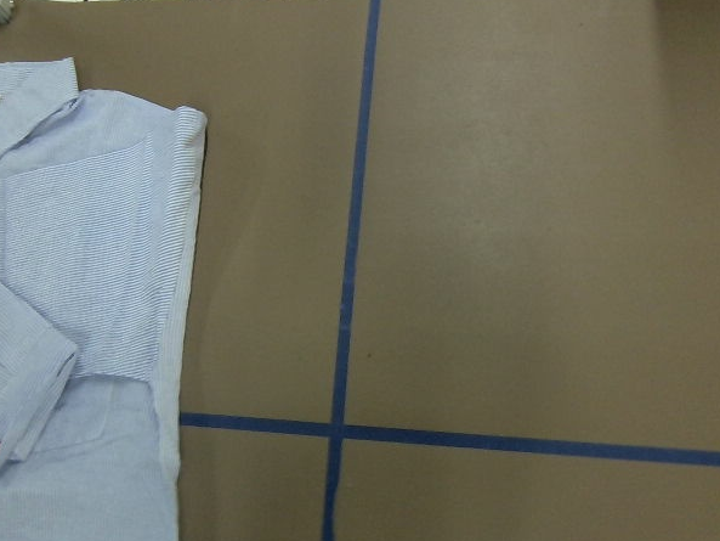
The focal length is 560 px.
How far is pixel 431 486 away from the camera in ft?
1.306

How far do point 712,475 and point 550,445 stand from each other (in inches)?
4.17

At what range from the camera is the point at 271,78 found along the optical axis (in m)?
0.513

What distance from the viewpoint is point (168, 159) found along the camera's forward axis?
1.556ft

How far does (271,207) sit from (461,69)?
20.6 cm

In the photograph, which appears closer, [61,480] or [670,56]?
[61,480]

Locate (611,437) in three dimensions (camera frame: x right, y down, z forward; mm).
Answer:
(175, 116, 394)

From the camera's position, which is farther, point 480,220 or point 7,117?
point 7,117

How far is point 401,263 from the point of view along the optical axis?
448 millimetres

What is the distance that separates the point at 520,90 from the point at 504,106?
0.020 meters

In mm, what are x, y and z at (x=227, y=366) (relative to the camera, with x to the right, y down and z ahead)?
(-104, 75, 441)

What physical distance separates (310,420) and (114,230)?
0.782 ft

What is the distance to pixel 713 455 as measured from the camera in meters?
0.383

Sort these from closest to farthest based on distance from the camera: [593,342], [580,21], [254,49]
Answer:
1. [593,342]
2. [580,21]
3. [254,49]

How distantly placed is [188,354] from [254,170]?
0.165m

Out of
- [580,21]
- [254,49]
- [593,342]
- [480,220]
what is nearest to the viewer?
[593,342]

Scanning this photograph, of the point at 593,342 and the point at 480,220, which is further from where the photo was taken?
the point at 480,220

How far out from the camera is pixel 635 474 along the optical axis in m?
0.385

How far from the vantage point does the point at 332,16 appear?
524mm

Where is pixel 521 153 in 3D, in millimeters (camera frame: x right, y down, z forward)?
(133, -96, 463)

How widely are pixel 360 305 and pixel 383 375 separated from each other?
5.7 centimetres

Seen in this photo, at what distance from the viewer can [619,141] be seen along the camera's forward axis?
45.6cm

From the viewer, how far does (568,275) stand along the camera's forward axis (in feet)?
1.409
